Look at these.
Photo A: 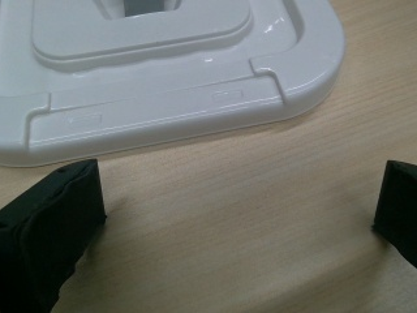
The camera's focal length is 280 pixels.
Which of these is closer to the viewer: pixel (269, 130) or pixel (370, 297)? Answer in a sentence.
Of pixel (269, 130) and pixel (370, 297), the shallower in depth is pixel (370, 297).
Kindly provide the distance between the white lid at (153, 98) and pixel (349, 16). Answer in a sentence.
The direct distance between the white lid at (153, 98) and pixel (349, 16) works out to 110 mm.
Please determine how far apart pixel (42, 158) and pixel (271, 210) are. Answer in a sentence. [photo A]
Pixel (42, 158) and pixel (271, 210) are 85 mm apart.
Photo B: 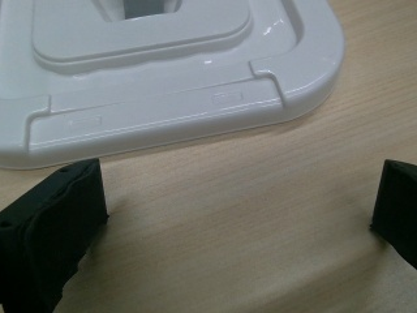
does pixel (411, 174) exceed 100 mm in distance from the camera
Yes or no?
No.
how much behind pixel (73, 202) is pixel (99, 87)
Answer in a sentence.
The additional distance from the camera to pixel (99, 87), beyond pixel (73, 202), is 40 mm.
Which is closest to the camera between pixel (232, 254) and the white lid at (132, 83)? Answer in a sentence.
Of pixel (232, 254) and the white lid at (132, 83), the camera is closer to pixel (232, 254).
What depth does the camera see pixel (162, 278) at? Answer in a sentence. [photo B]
Along the camera's viewing axis, pixel (162, 278) is 90 mm out.
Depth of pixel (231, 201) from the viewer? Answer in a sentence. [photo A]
The range from the camera to pixel (231, 201) is 100 mm.
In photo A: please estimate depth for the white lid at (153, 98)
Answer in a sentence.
From where the picture was taken, the white lid at (153, 98) is about 107 mm away.
